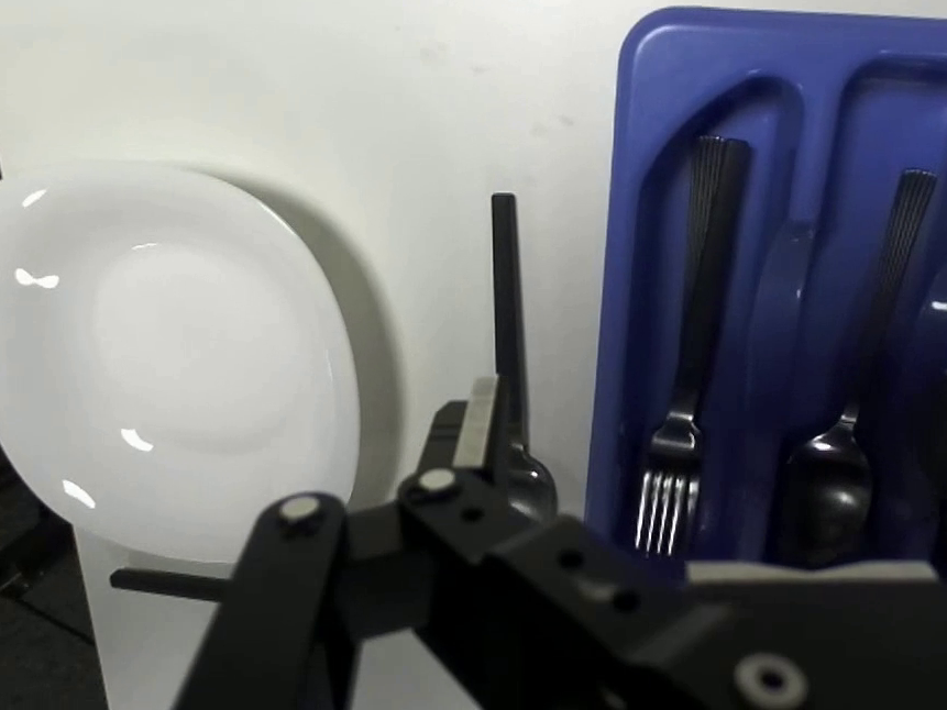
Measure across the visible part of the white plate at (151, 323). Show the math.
Real size ≈ 21.3 cm
Opposite edges: (108, 163), (213, 561)
Size in the image = √((213 - 108)² + (561 - 163)²) = 412 px
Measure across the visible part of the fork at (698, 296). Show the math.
Real size ≈ 19.5 cm
Opposite edges: (660, 552), (722, 138)
Size in the image = √((722 - 660)² + (552 - 138)²) = 419 px
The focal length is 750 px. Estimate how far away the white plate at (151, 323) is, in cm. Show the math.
Depth = focal length · real size / size in the image = 750 · 21.3 / 412 = 38.8 cm
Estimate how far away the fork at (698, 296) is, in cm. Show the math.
Depth = focal length · real size / size in the image = 750 · 19.5 / 419 = 34.9 cm
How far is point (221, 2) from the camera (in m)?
0.340
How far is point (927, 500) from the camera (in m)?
0.325
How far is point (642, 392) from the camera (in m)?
0.347
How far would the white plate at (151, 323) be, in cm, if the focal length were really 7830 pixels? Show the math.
Depth = focal length · real size / size in the image = 7830 · 21.3 / 412 = 404.8 cm
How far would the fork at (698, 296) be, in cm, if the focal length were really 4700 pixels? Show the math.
Depth = focal length · real size / size in the image = 4700 · 19.5 / 419 = 218.7 cm
